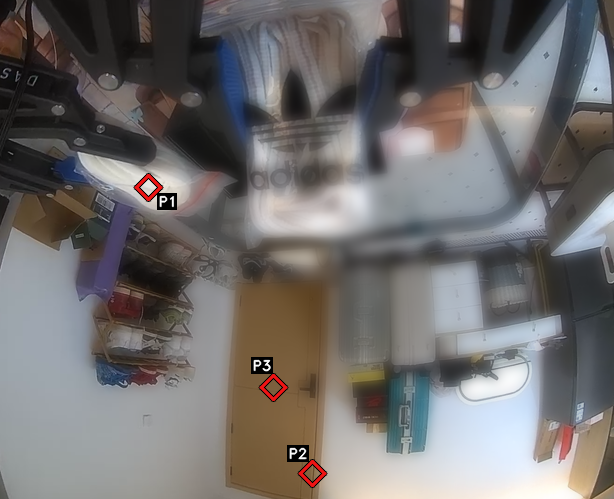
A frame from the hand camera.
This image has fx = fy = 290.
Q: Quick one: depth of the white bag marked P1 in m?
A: 0.16 m
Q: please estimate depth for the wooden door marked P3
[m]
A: 2.34 m
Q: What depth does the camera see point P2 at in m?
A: 1.92 m
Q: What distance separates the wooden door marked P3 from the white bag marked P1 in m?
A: 2.54 m
